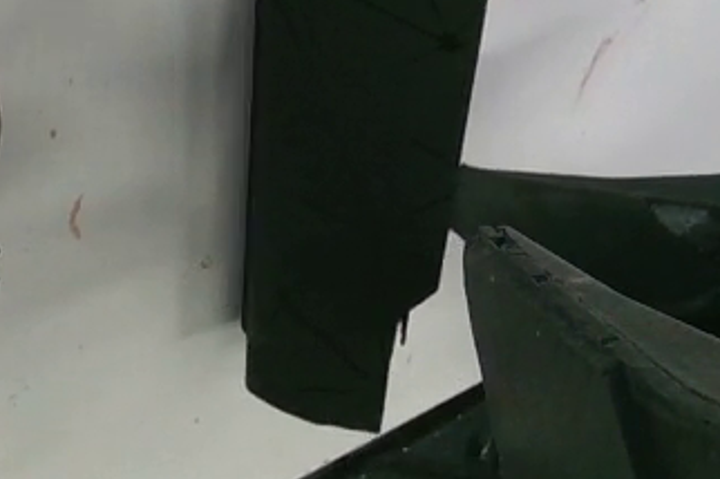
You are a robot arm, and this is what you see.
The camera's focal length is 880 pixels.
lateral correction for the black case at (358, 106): 2.9 centimeters to the right
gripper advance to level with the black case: 6.8 centimeters
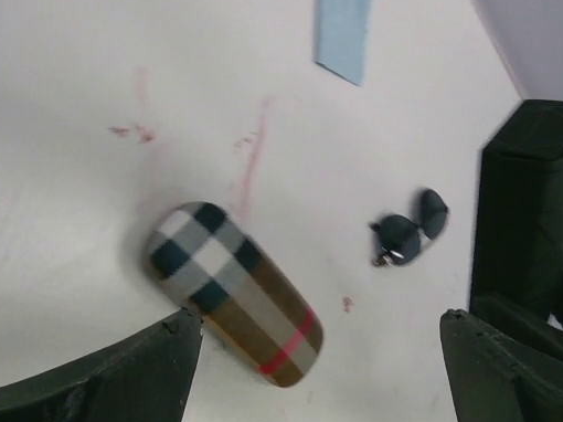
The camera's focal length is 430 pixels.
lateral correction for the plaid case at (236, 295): 5.9 centimeters to the left
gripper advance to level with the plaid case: 7.7 centimeters
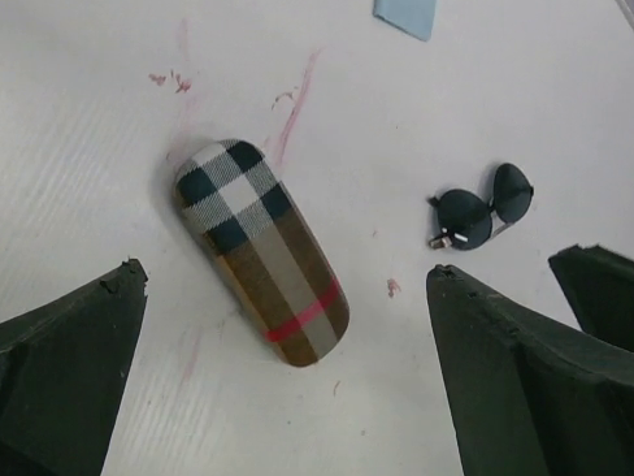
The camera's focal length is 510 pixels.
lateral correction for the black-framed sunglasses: 16.2 centimeters to the right
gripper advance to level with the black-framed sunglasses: 21.4 centimeters
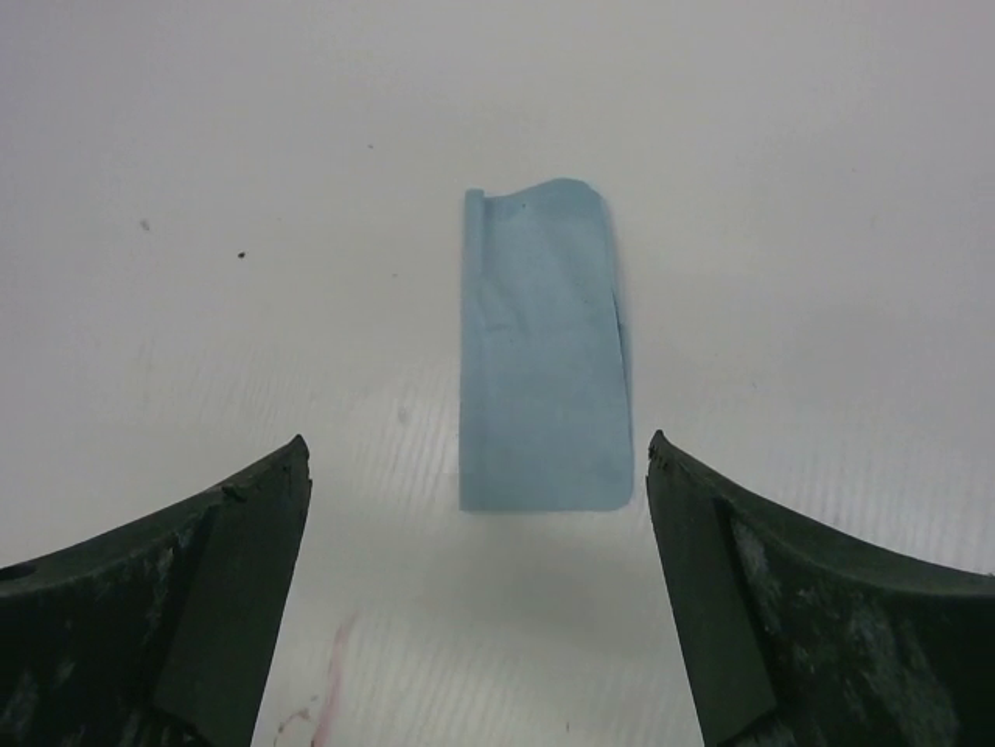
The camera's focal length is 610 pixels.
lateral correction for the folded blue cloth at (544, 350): 2.4 centimeters to the right
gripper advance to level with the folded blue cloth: 8.6 centimeters
